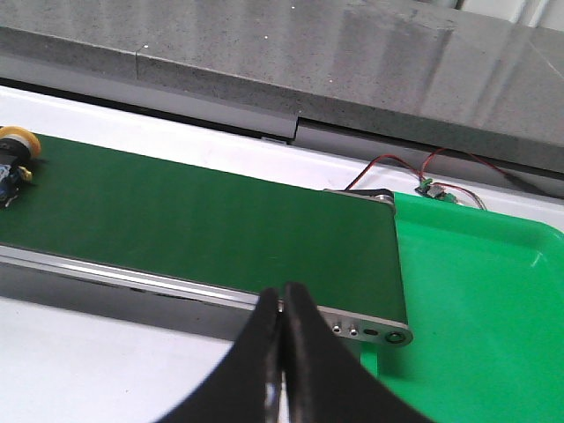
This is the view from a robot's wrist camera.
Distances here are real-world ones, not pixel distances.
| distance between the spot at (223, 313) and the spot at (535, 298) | 0.35 meters |
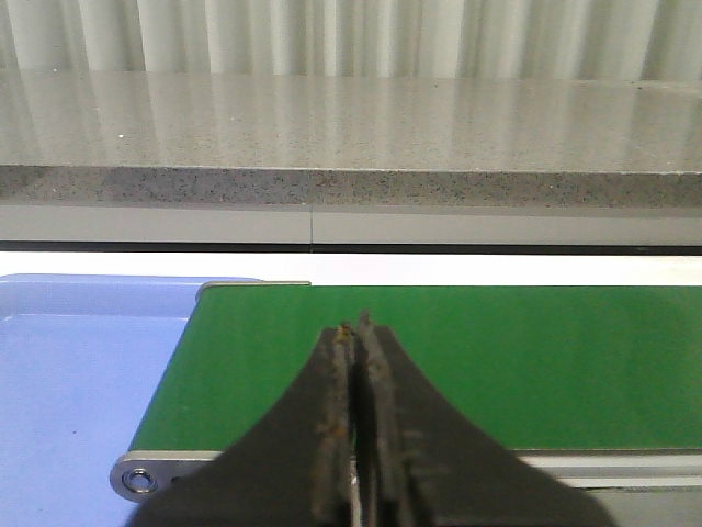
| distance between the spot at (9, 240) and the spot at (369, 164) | 0.39 meters |
